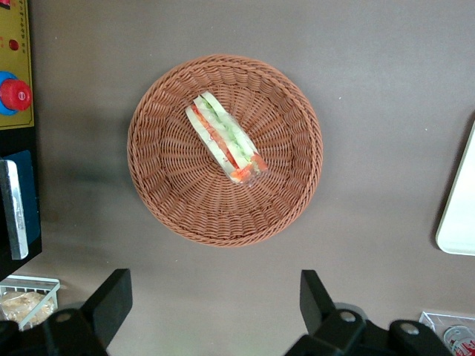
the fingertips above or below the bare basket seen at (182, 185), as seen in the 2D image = Below
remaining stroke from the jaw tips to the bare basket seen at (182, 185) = 33.1 cm
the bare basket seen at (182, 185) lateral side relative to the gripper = Left
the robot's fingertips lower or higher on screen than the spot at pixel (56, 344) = Higher
